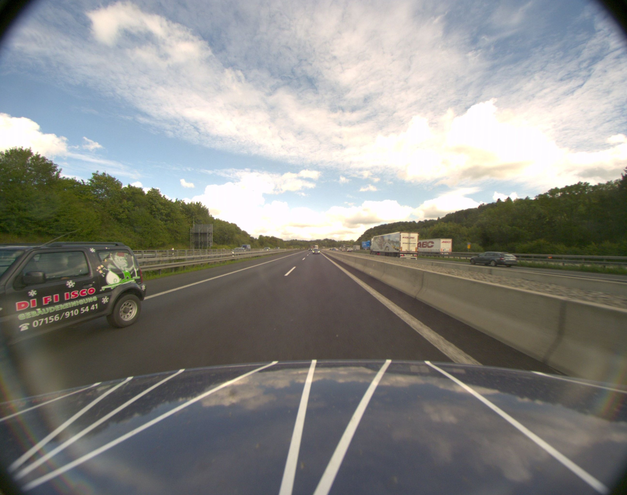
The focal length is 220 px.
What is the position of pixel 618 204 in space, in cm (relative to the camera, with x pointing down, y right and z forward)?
(-920, 6171, 4478)

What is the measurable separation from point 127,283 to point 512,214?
8882 cm

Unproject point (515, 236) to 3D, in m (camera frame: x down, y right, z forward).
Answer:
(-3.81, 56.58, 62.18)

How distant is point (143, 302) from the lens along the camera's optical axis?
5.19m

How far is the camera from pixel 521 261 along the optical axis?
62.9 ft

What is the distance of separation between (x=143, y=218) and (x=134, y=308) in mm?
44252

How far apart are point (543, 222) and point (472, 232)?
20545 millimetres

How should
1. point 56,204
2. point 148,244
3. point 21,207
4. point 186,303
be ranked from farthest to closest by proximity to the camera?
point 148,244
point 56,204
point 21,207
point 186,303

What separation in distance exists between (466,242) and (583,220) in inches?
1402

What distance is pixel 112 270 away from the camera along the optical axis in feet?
14.3

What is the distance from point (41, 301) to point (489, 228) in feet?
302

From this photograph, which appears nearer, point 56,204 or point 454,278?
point 454,278

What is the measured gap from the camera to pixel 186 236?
53369mm

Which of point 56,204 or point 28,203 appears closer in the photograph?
point 28,203

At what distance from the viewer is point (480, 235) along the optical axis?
220 ft

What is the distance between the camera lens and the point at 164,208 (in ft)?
158

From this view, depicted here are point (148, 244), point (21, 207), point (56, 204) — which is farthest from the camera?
point (148, 244)

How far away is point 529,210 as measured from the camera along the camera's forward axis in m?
61.3

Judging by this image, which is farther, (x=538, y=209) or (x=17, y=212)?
(x=538, y=209)

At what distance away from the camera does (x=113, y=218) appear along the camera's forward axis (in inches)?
1577

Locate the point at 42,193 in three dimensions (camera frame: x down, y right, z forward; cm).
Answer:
(-649, -3155, 2549)

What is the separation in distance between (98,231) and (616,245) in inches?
3406

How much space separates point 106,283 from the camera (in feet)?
13.7
